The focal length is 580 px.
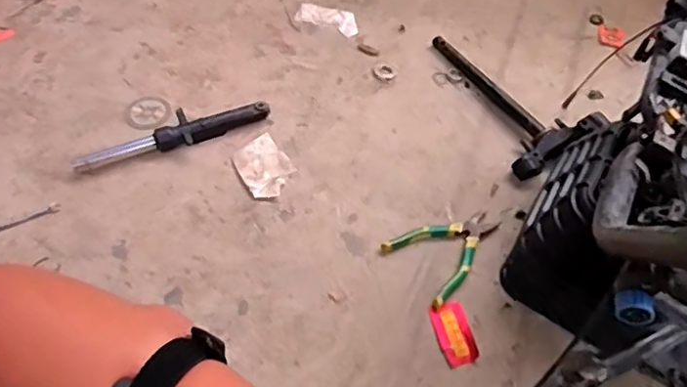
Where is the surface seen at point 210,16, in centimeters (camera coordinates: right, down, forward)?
(-31.3, -41.7, 131.8)

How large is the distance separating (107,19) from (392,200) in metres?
0.796

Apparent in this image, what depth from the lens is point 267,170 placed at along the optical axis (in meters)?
1.048

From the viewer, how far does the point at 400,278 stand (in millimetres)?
944

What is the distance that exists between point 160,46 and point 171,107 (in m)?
0.206

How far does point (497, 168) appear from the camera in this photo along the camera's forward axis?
44.44 inches

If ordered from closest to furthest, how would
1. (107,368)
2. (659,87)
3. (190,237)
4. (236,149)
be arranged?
(107,368)
(659,87)
(190,237)
(236,149)

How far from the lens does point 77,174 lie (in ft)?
3.255

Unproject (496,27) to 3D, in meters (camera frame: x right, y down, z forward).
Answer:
(0.358, -0.392, 1.391)

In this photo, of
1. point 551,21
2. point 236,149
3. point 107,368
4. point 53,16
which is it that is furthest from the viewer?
point 551,21

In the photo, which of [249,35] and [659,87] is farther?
[249,35]

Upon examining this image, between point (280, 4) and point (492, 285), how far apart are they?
804 millimetres

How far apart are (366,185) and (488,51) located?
50.9 cm

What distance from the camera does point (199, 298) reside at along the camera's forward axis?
88.3 cm

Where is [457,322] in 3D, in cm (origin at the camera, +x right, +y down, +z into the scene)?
(16.6, 19.0, 91.3)

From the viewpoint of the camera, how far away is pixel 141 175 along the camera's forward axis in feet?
3.295

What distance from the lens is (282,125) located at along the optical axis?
114.9 cm

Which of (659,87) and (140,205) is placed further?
(140,205)

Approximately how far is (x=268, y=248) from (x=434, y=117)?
1.486ft

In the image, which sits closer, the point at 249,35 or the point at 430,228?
the point at 430,228

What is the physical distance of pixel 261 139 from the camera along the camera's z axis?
110.2 centimetres

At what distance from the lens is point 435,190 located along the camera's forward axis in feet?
3.560

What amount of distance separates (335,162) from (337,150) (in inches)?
1.21
